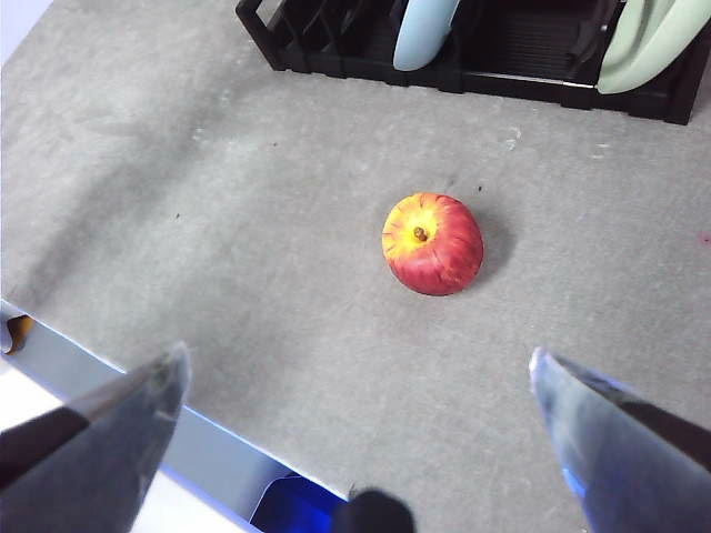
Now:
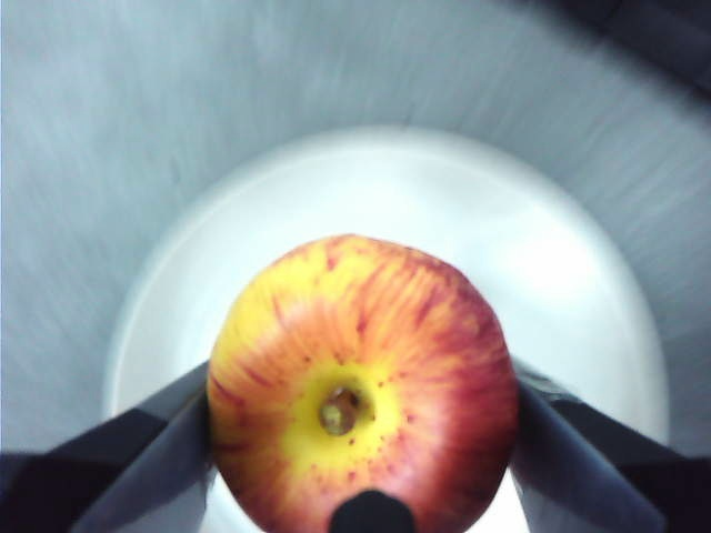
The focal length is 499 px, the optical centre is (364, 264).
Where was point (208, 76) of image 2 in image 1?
[187, 166]
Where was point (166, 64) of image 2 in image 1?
[166, 170]
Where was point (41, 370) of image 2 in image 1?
[147, 318]
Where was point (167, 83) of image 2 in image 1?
[169, 177]
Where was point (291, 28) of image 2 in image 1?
[220, 129]
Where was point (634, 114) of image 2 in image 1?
[380, 99]
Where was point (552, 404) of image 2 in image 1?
on the gripper
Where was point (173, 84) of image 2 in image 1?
[172, 176]
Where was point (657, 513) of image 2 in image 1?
on the gripper
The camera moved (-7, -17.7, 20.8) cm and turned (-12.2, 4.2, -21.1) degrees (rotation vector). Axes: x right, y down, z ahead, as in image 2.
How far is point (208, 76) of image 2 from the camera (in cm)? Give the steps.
In image 1: (187, 166)
Lens distortion: small
With the camera's turn undone = (187, 166) rotated by (12.2, -4.2, 21.1) degrees = (202, -26)
Disparity in y = -26 − 76 = -102 px
Pixels from centre = -26 − 264 = -290 px
Depth = (focal length × move down − pixels from centre × move ahead) / disparity = (499 × (-17.7) − (-290) × 20.8) / (-102) = (-8832.3 − (-6032)) / (-102) = -2800.3 / (-102) = 27.5 cm
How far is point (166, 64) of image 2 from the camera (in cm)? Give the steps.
In image 1: (166, 170)
Lens distortion: small
With the camera's turn undone = (166, 170) rotated by (12.2, -4.2, 21.1) degrees = (178, -31)
Disparity in y = -31 − 64 = -95 px
Pixels from centre = -31 − 264 = -295 px
Depth = (focal length × move down − pixels from centre × move ahead) / disparity = (499 × (-17.7) − (-295) × 20.8) / (-95) = (-8832.3 − (-6136)) / (-95) = -2696.3 / (-95) = 28.4 cm
